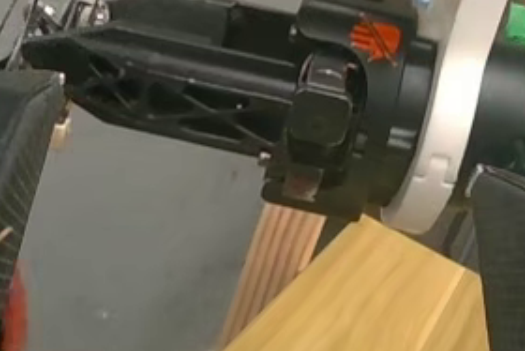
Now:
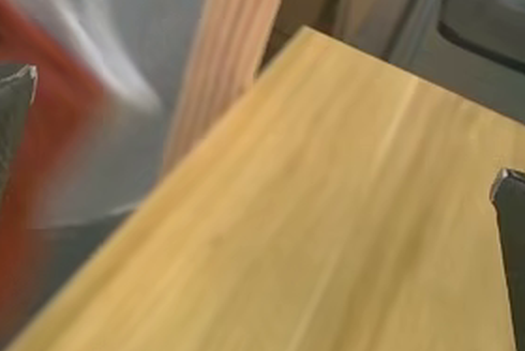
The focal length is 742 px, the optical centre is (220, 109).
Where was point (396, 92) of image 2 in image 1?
[442, 282]
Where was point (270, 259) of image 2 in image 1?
out of view
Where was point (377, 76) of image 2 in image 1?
[426, 264]
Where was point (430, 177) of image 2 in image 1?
out of view
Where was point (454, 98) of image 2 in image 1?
hidden
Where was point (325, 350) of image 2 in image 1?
out of view
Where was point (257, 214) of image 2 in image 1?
out of view
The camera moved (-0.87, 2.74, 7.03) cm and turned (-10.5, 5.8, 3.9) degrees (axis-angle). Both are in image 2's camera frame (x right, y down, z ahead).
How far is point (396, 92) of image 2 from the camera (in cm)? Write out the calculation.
Same point in image 1: (442, 282)
Lens distortion: small
Corrected for the turn = (442, 282) rotated by (10.5, -5.8, -3.9) degrees = (364, 128)
Parallax in y = 128 - 92 = 36 px
Pixels from centre = 128 - 109 = 19 px
Depth = (focal length * move down - pixels from centre * move ahead) / parallax = (742 * 2.74 - 19 * 7.03) / 36 = (2033.08 - 133.57) / 36 = 1899.51 / 36 = 52.8 cm
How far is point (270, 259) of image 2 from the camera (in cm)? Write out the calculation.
Same point in image 1: out of view, so can't triangulate
Depth ≈ 39.0 cm
